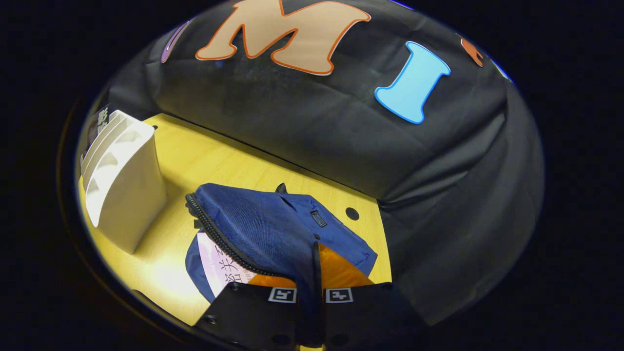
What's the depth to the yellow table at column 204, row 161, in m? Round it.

Around 0.38 m.

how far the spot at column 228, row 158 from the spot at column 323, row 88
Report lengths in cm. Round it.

About 35 cm.

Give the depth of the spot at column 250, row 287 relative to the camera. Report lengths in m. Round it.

About 0.06 m from the camera.

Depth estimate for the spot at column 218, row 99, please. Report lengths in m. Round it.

I'd say 0.35 m.

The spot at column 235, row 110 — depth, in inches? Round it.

It's roughly 15 in from the lens.

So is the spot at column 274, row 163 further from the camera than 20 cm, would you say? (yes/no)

Yes.

